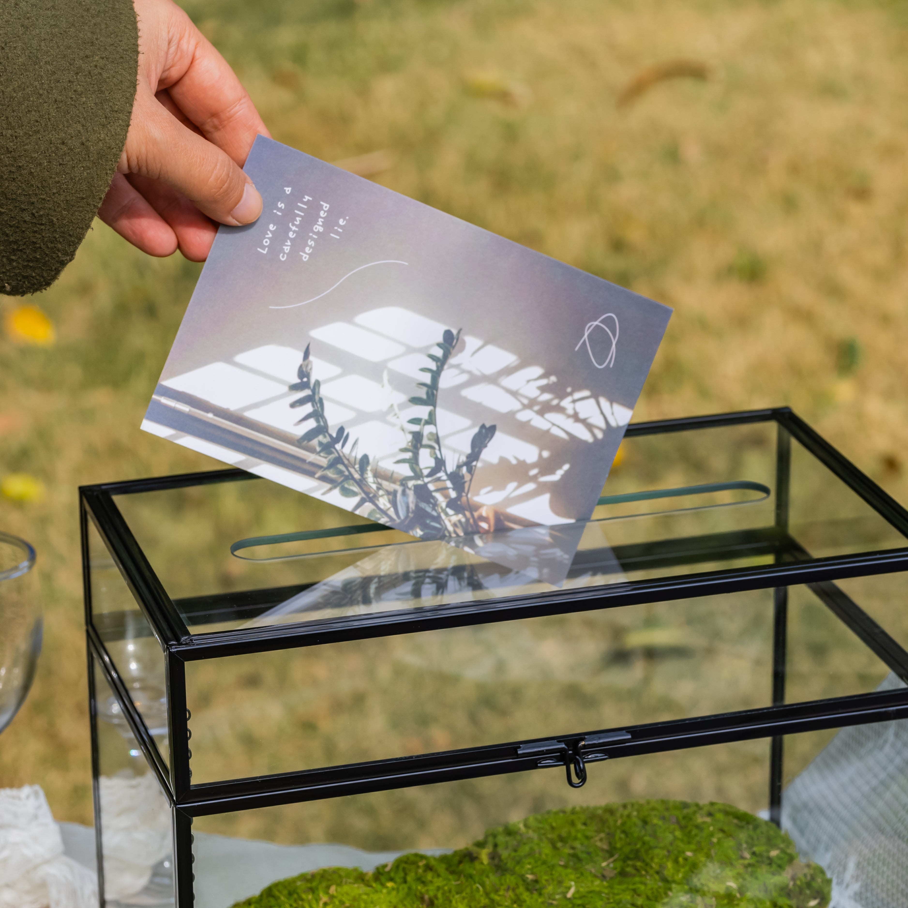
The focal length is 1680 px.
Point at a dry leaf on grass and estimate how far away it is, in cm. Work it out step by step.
Position in the image: (661, 76)
Opposite edges: (618, 92), (707, 63)
Size in the image = sqrt((707 - 618)**2 + (92 - 63)**2) = 94 px
Physical size ~ 8.0 cm
Distance = focal length * physical size / size in the image = 1680 * 8.0 / 94 = 143.0 cm
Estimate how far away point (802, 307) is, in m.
1.288
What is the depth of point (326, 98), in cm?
140.0
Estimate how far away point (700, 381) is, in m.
1.225
